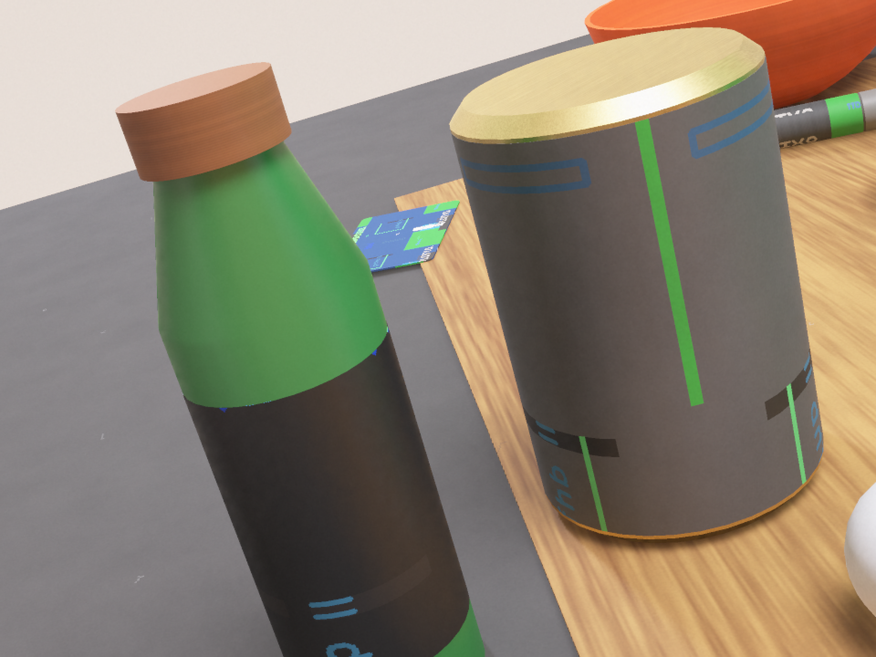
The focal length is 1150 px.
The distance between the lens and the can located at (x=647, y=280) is 24.9 centimeters.
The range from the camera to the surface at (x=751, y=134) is 24.8 centimeters.
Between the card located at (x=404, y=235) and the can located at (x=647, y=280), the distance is 32.4 centimeters.
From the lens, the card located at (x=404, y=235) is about 56.5 centimeters away.
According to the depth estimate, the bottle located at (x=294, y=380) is 21.4 centimeters from the camera.
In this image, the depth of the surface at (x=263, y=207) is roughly 21.0 centimeters.
